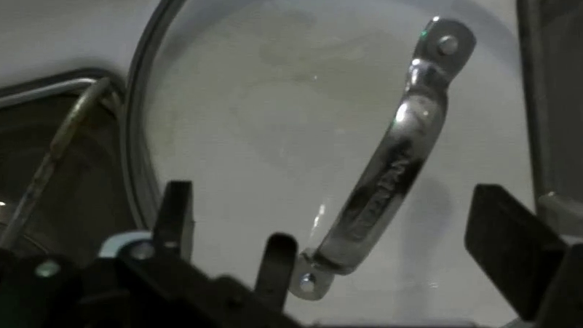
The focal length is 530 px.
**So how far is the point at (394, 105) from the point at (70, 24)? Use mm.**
145

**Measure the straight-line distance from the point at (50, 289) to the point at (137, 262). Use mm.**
17

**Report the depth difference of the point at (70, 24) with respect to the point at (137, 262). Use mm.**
113

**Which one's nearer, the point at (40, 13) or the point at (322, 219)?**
point at (40, 13)

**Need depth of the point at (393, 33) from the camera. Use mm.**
234

